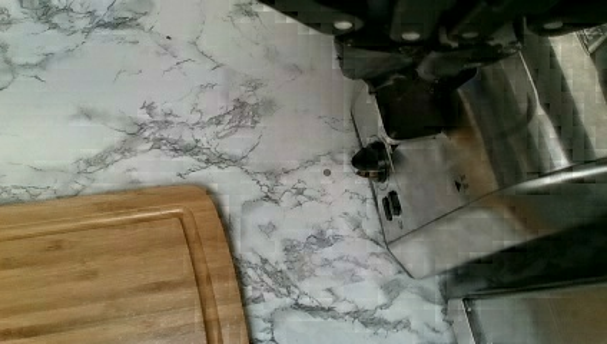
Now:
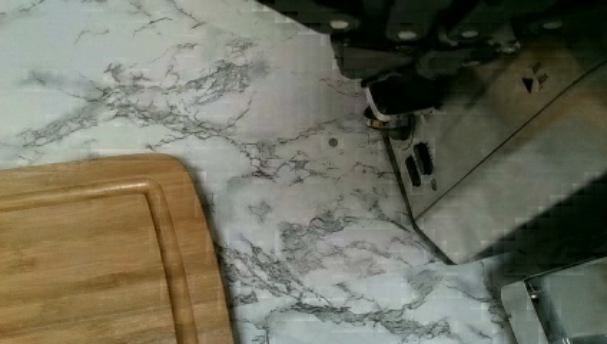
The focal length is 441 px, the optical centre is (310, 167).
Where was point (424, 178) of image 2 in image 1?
[394, 217]
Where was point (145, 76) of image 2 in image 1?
[174, 113]
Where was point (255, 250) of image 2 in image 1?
[263, 261]
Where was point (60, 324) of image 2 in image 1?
[119, 319]
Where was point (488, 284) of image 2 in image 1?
[443, 291]
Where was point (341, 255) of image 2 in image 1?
[330, 266]
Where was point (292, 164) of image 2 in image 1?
[294, 190]
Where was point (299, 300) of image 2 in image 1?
[297, 301]
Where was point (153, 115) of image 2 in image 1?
[182, 147]
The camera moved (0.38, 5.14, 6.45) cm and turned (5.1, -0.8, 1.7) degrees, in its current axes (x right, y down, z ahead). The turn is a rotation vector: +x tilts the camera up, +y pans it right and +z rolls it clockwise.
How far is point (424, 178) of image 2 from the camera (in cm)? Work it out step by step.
Match in image 1: (394, 217)
Lens distortion: small
With the camera's turn undone = (394, 217) rotated by (-5.1, 0.8, -1.7) degrees = (404, 255)
Disparity in y = 255 - 178 = 77 px
Pixels from centre = 255 - 167 = 88 px
Depth = (focal length * move down - pixels from centre * move ahead) / disparity = (441 * 5.14 - 88 * 6.45) / 77 = (2266.74 - 567.6) / 77 = 1699.14 / 77 = 22.1 cm
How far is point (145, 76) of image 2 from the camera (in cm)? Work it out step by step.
Match in image 1: (174, 113)
Lens distortion: small
With the camera's turn undone = (174, 113) rotated by (-5.1, 0.8, -1.7) degrees = (181, 157)
Disparity in y = 157 - 76 = 81 px
Pixels from centre = 157 - 167 = -10 px
Depth = (focal length * move down - pixels from centre * move ahead) / disparity = (441 * 5.14 - (-10) * 6.45) / 81 = (2266.74 - (-64.5)) / 81 = 2331.24 / 81 = 28.8 cm
